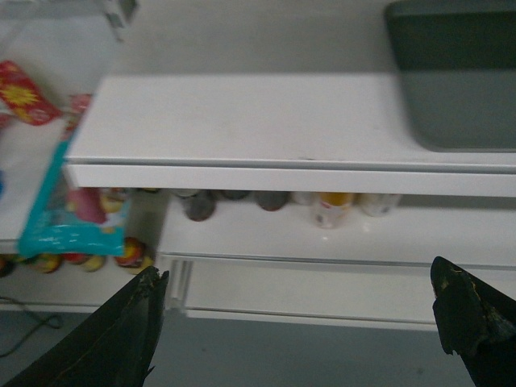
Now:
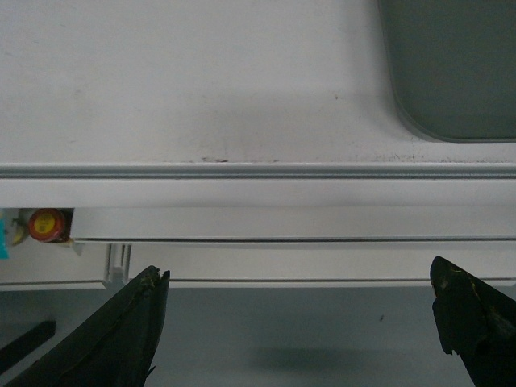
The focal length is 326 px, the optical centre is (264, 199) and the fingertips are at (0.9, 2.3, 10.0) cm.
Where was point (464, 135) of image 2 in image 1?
[456, 146]
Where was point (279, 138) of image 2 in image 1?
[343, 148]
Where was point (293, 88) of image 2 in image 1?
[350, 123]
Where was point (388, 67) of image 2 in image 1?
[406, 112]
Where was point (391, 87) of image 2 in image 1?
[408, 121]
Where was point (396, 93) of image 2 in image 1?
[411, 122]
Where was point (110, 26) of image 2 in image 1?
[243, 90]
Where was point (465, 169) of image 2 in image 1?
[457, 167]
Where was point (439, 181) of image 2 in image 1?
[441, 173]
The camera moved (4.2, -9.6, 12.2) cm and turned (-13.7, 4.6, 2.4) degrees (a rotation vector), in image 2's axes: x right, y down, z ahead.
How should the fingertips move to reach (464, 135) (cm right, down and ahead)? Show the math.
Same point in image 1: (456, 146)
Lens distortion: small
Without the rotation = (456, 146) rotated by (13.7, -4.6, -2.4) degrees = (430, 57)
Shift in y = 57 − 135 = -78 px
Pixels from centre = 57 − 199 = -142 px
Depth = (focal length × move down − pixels from centre × move ahead) / shift = (326 × (-9.6) − (-142) × 12.2) / (-78) = (-3129.6 − (-1732.4)) / (-78) = -1397.2 / (-78) = 17.9 cm
Right of the camera = (x − centre x) × depth / focal length = (464 − 264) × 17.9 / 326 = 11.0 cm
Down from the camera = (y − centre y) × depth / focal length = (135 − 199) × 17.9 / 326 = -3.5 cm
Offset = (right, down, depth) − fingertips = (11.0, -3.5, 17.9) − (0.9, 2.3, 10.0) = (10.1, -5.8, 7.9) cm
Between the fingers? no
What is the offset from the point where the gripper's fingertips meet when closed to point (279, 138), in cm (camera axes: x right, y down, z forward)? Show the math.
Same point in image 1: (343, 148)
Lens distortion: small
Without the rotation = (343, 148) rotated by (13.7, -4.6, -2.4) degrees = (316, 62)
Shift in y = 62 − 138 = -76 px
Pixels from centre = 62 − 199 = -137 px
Depth = (focal length × move down − pixels from centre × move ahead) / shift = (326 × (-9.6) − (-137) × 12.2) / (-76) = (-3129.6 − (-1671.4)) / (-76) = -1458.2 / (-76) = 19.2 cm
Right of the camera = (x − centre x) × depth / focal length = (279 − 264) × 19.2 / 326 = 0.9 cm
Down from the camera = (y − centre y) × depth / focal length = (138 − 199) × 19.2 / 326 = -3.6 cm
Offset = (right, down, depth) − fingertips = (0.9, -3.6, 19.2) − (0.9, 2.3, 10.0) = (0.0, -5.9, 9.2) cm
Between the fingers? no
